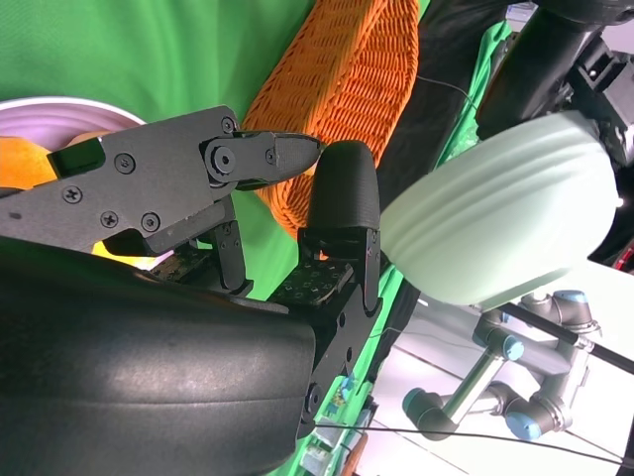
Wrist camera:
Camera-wise, point (360, 405) or point (589, 140), which is closer?
=> point (589, 140)
Looking at this photo, is point (438, 81) or point (422, 296) farther from where the picture was taken?
=> point (422, 296)
Tell me how far into the scene point (303, 78) sits, measured from the camera.
=> approximately 0.33 metres
More than 3.4 metres between the camera and point (491, 398)? (Y/N)
=> N
Point (545, 367) is how far from the camera?
=> approximately 1.41 metres
What is the Euclidean distance between point (545, 367) and point (589, 140)?
=> approximately 1.42 metres
